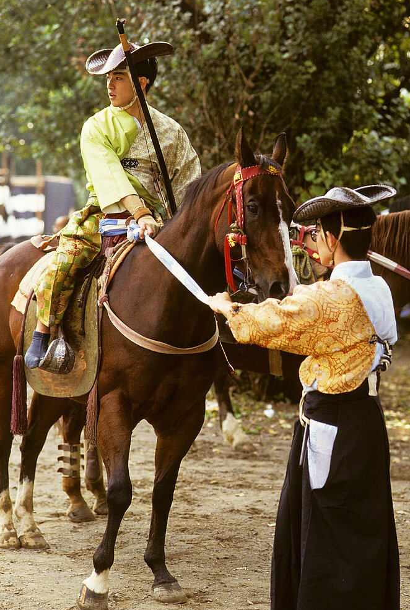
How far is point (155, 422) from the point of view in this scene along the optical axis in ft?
23.3

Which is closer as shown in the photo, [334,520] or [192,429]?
[334,520]

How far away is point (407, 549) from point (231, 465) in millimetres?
4275

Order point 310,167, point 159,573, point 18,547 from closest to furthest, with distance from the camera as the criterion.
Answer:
point 159,573, point 18,547, point 310,167

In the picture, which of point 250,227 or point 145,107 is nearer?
point 250,227

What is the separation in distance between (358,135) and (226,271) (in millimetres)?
11264

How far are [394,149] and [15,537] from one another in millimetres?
10429

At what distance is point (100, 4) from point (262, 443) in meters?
9.10

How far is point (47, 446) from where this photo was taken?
47.2ft

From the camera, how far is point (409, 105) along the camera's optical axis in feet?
77.9

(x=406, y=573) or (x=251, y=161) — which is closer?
(x=251, y=161)

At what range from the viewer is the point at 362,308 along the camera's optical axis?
4891mm

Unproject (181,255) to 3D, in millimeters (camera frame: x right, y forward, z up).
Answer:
(-116, 6705, 239)

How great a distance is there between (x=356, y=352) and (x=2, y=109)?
96.1 feet

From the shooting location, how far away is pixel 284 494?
5.33 m

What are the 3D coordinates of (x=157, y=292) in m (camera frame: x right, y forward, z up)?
(-0.23, 6.72, 0.06)

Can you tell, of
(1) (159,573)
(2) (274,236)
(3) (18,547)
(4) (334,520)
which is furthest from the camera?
(3) (18,547)

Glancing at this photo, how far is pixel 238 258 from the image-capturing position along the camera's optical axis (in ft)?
20.1

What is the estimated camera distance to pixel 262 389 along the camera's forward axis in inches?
693

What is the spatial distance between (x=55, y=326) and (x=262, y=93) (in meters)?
9.16

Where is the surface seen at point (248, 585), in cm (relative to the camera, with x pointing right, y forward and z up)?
(23, 738, -150)

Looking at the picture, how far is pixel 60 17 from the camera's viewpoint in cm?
2216

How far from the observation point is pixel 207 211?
6562mm
